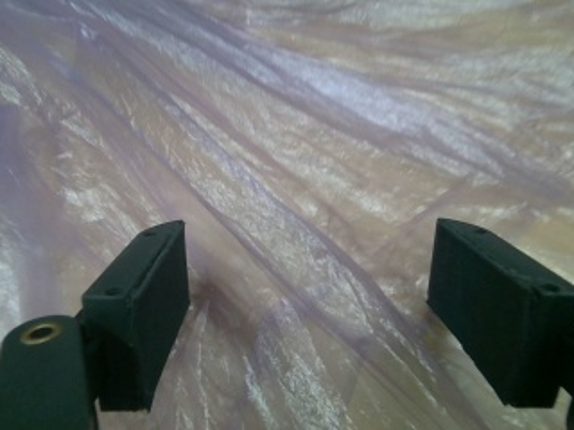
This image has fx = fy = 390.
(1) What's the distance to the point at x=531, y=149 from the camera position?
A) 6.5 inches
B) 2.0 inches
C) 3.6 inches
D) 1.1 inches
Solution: A) 6.5 inches
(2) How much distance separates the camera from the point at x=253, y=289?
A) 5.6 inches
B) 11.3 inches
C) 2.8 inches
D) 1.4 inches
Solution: A) 5.6 inches
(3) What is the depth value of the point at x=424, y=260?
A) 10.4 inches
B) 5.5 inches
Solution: B) 5.5 inches
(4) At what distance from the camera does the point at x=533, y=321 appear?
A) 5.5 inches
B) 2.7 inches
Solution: B) 2.7 inches
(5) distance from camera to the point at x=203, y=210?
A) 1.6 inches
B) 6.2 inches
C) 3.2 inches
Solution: B) 6.2 inches
